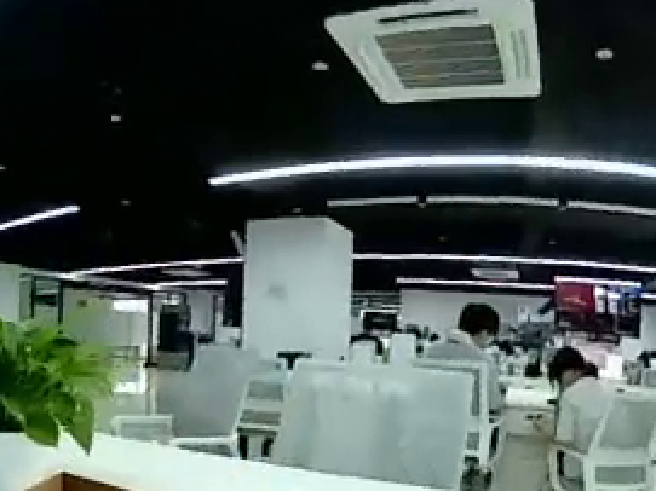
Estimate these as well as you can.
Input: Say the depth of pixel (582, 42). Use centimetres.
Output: 233.0
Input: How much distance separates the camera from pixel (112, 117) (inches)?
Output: 131.9
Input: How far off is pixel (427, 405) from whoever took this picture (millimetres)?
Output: 1104
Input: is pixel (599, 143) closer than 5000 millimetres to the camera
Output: Yep.
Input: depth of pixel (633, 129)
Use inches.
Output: 119.4
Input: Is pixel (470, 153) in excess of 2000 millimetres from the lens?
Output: Yep.
